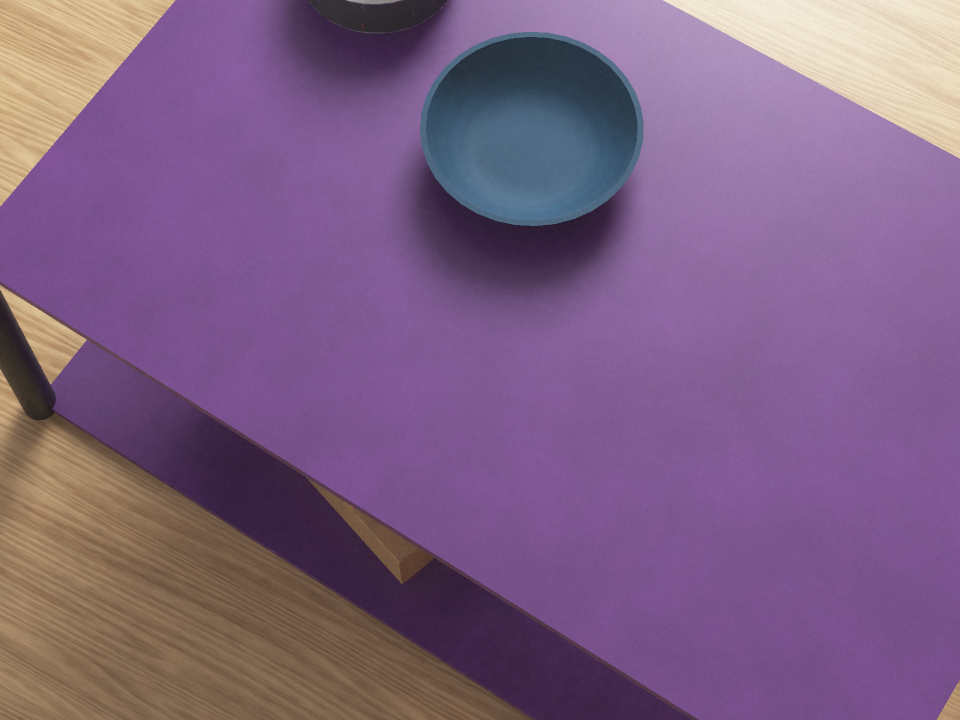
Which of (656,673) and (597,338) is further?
(597,338)

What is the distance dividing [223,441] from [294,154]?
208 millimetres

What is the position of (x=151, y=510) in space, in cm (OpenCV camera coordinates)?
(-18.5, 8.5, 113.5)

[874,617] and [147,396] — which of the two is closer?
[874,617]

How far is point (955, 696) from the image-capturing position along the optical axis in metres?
1.086

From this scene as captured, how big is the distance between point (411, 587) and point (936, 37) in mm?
480

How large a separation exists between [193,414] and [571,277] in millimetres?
279

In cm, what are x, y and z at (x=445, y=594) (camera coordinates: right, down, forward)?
(-1.9, 12.9, 110.6)

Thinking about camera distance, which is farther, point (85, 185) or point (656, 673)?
point (85, 185)

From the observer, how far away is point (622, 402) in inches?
37.53

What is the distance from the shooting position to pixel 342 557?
1116mm

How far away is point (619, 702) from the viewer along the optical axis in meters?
1.081

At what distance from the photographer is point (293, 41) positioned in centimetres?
103.7

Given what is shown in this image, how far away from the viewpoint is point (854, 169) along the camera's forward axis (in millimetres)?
1002

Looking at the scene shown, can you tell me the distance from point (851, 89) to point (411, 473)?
45.4cm

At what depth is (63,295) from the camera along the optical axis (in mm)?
980

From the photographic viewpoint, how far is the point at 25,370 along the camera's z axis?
1099 millimetres

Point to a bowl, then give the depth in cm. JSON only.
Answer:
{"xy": [531, 128], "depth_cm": 101.0}
